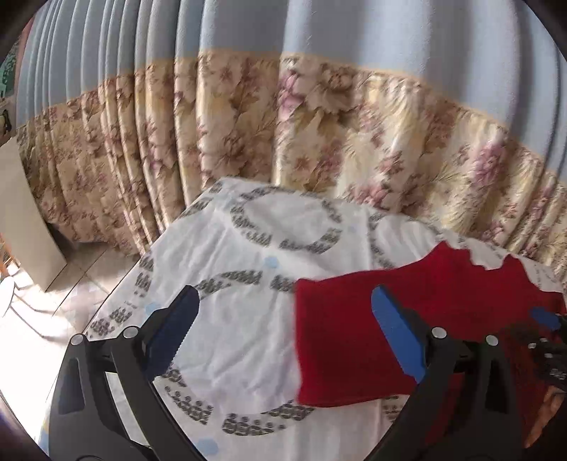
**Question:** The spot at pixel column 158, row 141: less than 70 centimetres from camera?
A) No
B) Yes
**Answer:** B) Yes

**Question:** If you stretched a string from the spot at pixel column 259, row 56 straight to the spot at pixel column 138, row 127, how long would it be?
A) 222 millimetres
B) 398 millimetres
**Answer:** B) 398 millimetres

